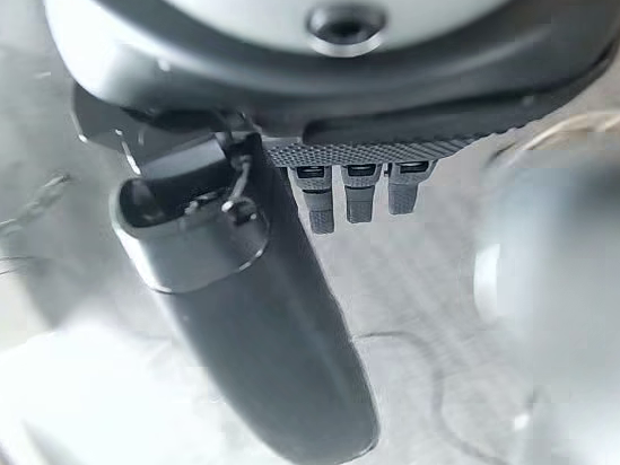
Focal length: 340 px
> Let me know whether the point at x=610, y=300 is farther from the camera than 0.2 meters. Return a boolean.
false
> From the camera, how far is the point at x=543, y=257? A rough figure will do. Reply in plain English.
0.16 meters.
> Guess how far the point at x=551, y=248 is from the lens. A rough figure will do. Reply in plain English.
It's 0.15 meters away.
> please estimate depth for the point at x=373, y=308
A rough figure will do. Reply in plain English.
Roughly 0.69 meters from the viewpoint.
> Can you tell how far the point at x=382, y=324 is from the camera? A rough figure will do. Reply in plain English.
That's 0.69 meters.
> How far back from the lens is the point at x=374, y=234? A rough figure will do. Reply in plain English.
I'd estimate 0.65 meters.
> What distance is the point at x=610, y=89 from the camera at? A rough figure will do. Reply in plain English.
Approximately 0.46 meters.
